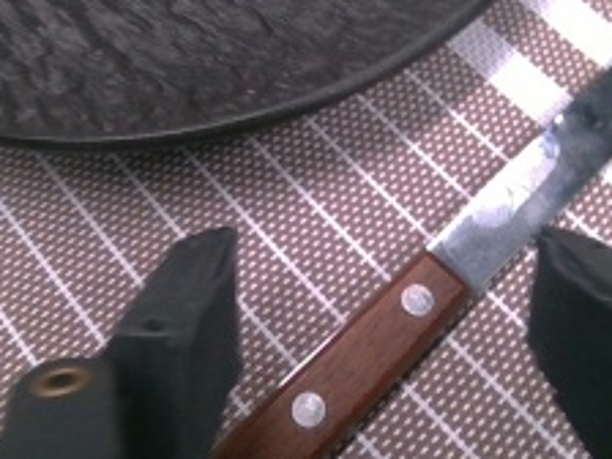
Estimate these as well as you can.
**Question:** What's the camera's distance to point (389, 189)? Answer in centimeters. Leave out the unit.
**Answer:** 12.9

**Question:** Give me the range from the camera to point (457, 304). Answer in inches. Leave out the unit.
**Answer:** 4.6

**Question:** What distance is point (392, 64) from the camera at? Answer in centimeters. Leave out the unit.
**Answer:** 11.4

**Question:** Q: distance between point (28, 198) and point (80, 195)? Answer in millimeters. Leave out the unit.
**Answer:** 12

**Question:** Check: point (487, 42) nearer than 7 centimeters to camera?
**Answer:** No.

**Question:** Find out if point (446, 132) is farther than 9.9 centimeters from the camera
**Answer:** Yes.

